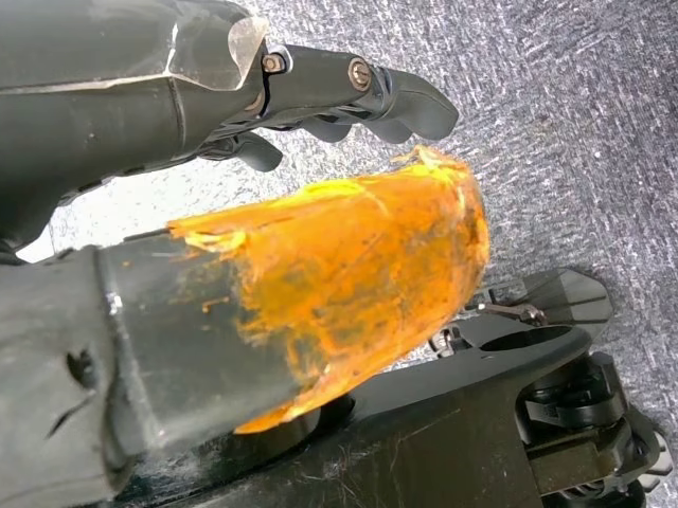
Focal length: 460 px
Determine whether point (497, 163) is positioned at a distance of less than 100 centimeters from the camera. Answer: Yes
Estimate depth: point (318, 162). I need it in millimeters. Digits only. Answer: 674
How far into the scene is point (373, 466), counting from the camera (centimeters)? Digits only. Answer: 13.4
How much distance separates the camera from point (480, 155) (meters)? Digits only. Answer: 0.565
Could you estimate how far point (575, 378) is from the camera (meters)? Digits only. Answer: 0.201
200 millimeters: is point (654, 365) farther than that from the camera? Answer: Yes
